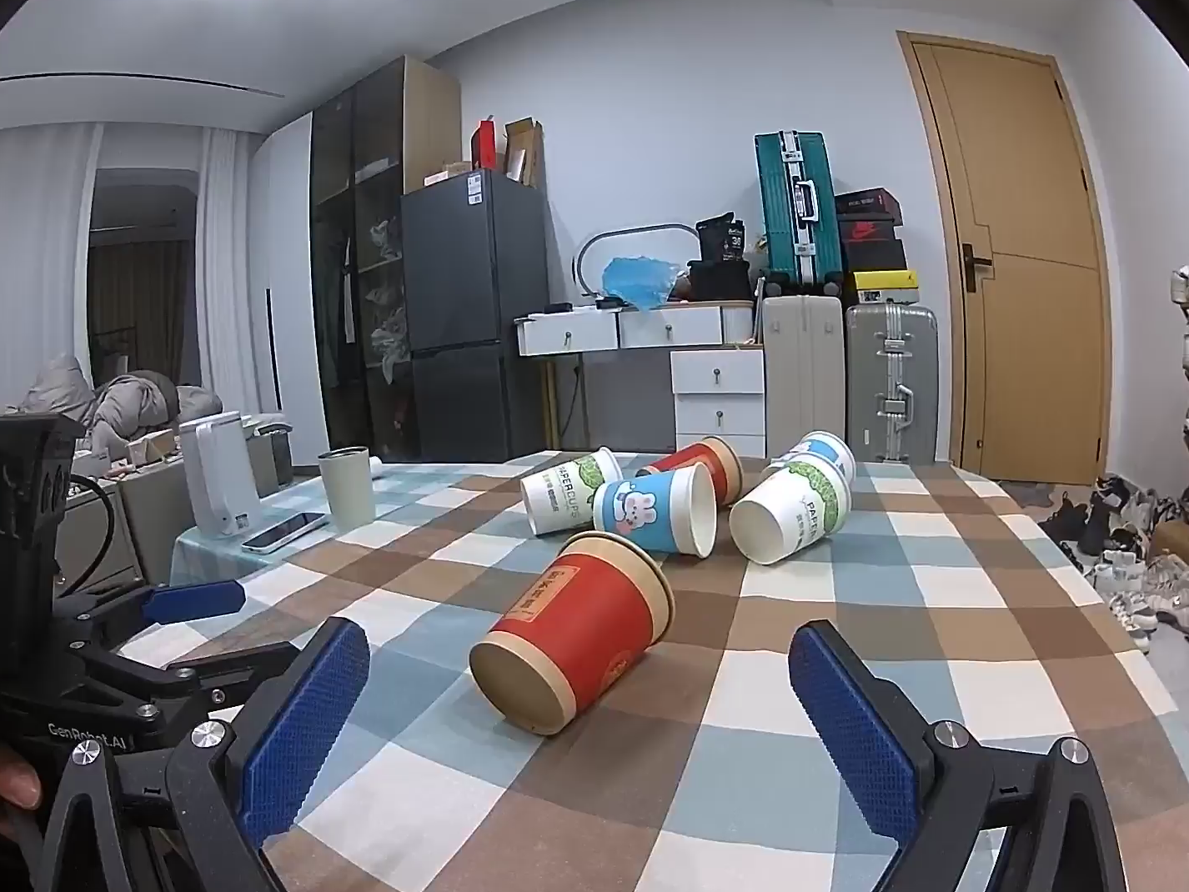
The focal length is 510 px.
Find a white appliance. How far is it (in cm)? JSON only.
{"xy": [223, 496], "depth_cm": 80.4}
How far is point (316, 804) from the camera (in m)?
0.159
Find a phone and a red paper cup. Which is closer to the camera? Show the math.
Phone: pixel (303, 523), depth: about 86.9 cm
Red paper cup: pixel (604, 601), depth: about 21.8 cm
Depths: 21.8 < 86.9
Closer: red paper cup
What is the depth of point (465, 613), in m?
0.327
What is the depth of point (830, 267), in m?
1.591
